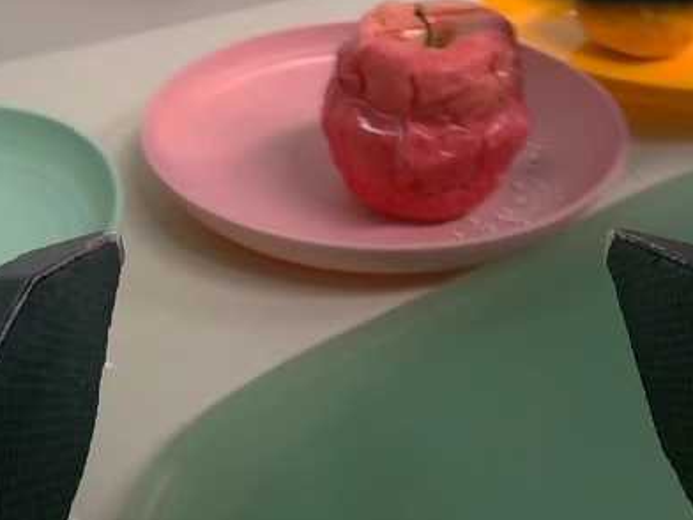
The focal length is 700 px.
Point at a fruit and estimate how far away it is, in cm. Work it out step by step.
Location: (425, 121)
Edge pixels: (426, 2), (426, 220)
Size in pixels = 220 - 2 = 218 px
Real size ≈ 7.7 cm
Distance from the camera = focal length * real size / size in pixels = 700 * 7.7 / 218 = 24.7 cm
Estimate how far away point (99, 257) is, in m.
0.09
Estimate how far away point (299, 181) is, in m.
0.28
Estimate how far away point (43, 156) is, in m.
0.29
